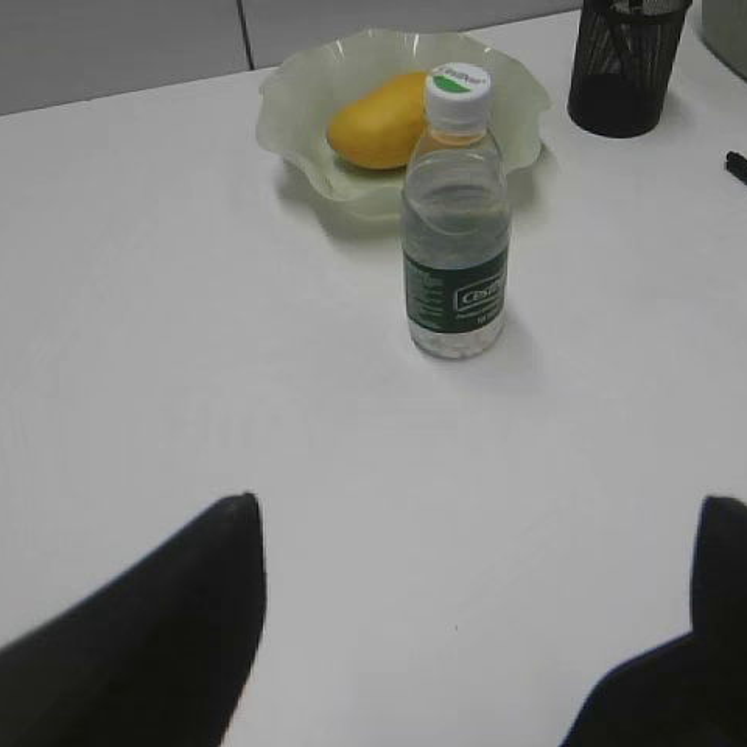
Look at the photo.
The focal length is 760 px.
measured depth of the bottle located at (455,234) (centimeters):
37.8
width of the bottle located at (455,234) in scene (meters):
0.053
